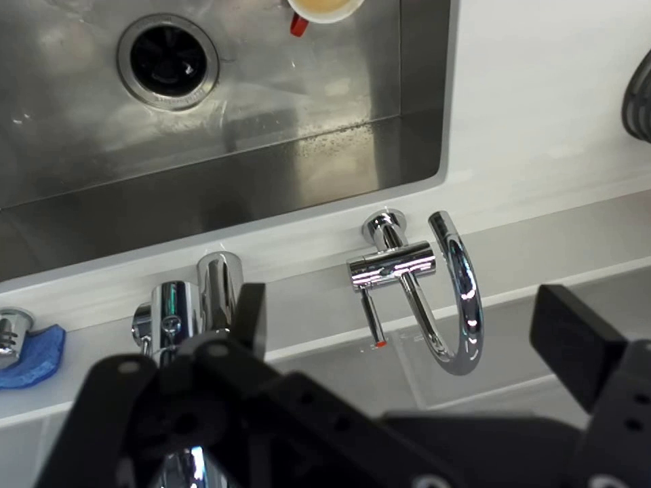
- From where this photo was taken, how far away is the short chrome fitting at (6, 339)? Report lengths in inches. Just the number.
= 21.2
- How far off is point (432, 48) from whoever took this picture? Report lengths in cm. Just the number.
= 53.6
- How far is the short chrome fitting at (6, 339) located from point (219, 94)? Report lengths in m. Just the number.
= 0.380
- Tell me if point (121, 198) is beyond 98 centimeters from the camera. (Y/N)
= N
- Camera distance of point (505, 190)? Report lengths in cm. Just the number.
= 62.2
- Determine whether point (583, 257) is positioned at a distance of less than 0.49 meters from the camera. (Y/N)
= N
